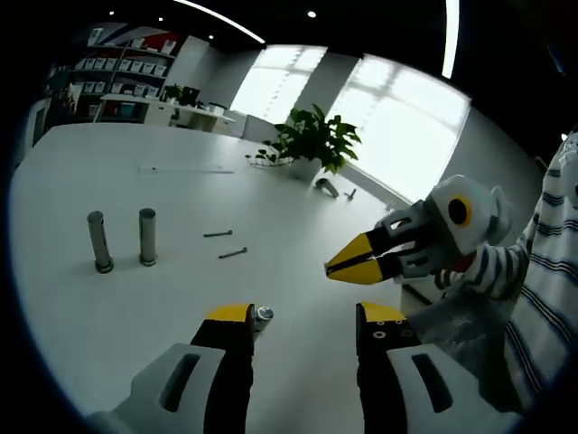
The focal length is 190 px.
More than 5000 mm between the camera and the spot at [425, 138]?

no

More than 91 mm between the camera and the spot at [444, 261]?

yes

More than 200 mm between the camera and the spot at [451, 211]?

no

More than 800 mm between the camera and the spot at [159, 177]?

no

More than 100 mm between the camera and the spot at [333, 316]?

yes

